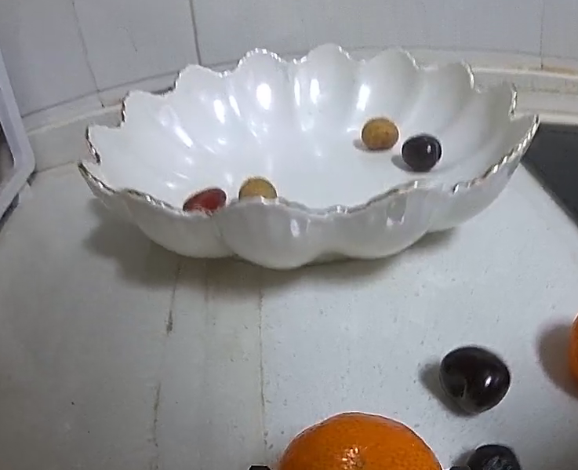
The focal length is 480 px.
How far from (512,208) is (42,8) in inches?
17.60

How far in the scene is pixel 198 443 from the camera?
0.184m

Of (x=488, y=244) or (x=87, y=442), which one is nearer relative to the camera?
(x=87, y=442)

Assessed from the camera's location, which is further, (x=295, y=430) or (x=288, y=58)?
(x=288, y=58)

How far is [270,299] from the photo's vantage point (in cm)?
25.1

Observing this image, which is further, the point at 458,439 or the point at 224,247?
the point at 224,247

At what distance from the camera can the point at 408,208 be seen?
7.91 inches

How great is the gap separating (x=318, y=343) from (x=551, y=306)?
0.124 meters

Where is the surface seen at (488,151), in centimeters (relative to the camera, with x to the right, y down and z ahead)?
(12.7, -5.9, 29.6)

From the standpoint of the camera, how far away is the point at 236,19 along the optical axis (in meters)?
0.419

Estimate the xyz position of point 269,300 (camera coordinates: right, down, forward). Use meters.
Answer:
(-0.010, 0.034, 0.250)

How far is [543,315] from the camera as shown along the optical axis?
219mm

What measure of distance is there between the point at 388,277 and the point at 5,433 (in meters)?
0.218

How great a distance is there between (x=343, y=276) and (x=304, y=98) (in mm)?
210

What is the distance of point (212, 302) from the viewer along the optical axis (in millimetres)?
255

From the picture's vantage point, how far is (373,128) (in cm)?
35.2

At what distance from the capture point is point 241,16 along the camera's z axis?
418mm

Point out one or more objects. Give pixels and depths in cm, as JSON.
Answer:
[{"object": "scalloped white bowl", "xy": [286, 214], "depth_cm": 19.4}, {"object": "dark plum", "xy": [474, 375], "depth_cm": 17.1}, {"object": "small dark berry", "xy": [494, 469], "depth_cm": 14.4}]
